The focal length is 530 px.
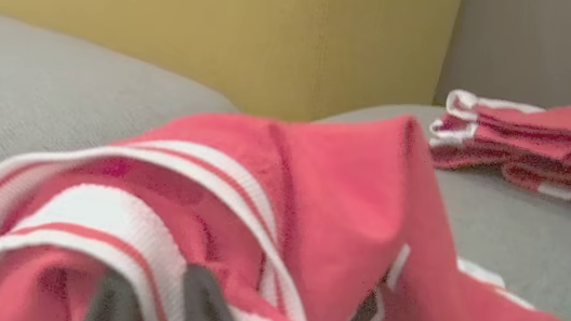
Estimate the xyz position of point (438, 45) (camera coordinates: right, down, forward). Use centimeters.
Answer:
(19.6, -14.8, 79.6)

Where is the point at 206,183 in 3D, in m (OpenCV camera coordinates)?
(-0.015, 0.004, 0.103)

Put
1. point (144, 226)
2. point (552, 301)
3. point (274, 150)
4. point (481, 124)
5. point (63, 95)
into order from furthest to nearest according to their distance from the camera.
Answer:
point (63, 95), point (481, 124), point (552, 301), point (274, 150), point (144, 226)

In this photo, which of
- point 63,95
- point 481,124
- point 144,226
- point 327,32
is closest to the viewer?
point 144,226

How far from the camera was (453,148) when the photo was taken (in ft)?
1.236

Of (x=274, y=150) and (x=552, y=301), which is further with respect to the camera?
(x=552, y=301)

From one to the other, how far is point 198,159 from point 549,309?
0.196 m

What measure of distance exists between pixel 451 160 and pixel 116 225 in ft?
1.034

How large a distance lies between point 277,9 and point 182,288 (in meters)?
0.579

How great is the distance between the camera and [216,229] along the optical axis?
0.105m

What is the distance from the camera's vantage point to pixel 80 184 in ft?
0.340

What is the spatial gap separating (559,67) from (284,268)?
2.502 ft

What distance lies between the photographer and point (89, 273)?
0.090m

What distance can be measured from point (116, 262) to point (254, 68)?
599 millimetres

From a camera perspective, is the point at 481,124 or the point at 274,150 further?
the point at 481,124

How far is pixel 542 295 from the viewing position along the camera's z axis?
0.253 meters

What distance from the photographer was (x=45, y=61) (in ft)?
2.045

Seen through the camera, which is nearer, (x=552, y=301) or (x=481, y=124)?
(x=552, y=301)

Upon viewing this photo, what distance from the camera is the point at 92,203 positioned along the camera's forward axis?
0.319ft

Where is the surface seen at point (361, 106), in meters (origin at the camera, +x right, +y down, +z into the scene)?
(0.088, -0.063, 0.697)

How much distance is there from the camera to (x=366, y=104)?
27.64 inches

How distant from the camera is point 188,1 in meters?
0.713

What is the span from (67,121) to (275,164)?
1.346ft
